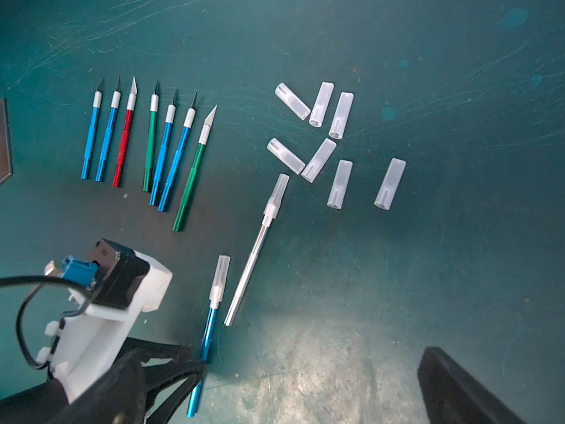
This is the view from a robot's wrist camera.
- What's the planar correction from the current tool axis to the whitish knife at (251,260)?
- left 2.5 centimetres, then down 7.8 centimetres
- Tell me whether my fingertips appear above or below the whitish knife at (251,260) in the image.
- below
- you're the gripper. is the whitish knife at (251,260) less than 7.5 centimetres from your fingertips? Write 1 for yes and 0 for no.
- 0
